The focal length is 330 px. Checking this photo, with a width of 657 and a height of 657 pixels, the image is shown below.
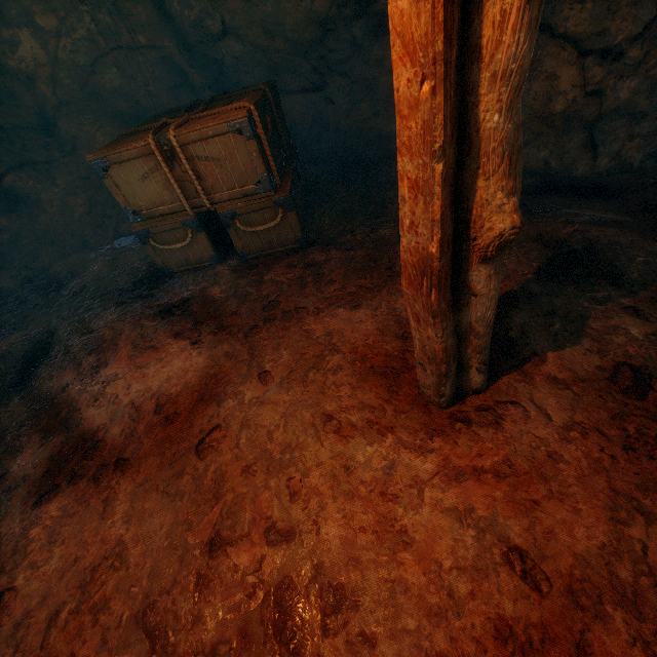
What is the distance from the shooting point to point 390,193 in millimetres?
5027

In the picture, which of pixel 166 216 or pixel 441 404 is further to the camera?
pixel 166 216

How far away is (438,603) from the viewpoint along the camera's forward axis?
1627mm

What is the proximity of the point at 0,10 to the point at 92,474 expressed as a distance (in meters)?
7.84

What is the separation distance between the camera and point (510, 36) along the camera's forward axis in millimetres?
1021

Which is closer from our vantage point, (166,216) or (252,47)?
(166,216)

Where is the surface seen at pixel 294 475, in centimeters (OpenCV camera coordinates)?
(-24, 101, 226)

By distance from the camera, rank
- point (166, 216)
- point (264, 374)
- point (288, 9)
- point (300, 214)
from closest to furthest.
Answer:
1. point (264, 374)
2. point (166, 216)
3. point (300, 214)
4. point (288, 9)

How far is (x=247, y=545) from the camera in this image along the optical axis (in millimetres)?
2041

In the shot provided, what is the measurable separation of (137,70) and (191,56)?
1.10 meters

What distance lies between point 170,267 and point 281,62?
14.8ft

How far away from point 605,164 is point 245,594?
18.2 ft

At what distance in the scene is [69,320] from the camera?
4.62m

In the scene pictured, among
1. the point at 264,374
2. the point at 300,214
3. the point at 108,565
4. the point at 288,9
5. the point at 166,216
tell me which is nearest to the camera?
the point at 108,565

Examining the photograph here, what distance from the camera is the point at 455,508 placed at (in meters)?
1.87

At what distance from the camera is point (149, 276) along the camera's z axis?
5.19 meters

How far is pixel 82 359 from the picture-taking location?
3.73 meters

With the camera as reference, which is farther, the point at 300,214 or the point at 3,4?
the point at 3,4

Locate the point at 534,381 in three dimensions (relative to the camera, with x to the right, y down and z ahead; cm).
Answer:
(150, 38, 239)

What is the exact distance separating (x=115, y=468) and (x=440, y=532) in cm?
256

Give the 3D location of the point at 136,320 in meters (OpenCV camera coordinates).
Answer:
(-2.36, -0.09, 4.02)

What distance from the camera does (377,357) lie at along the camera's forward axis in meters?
2.94

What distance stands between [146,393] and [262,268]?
211cm
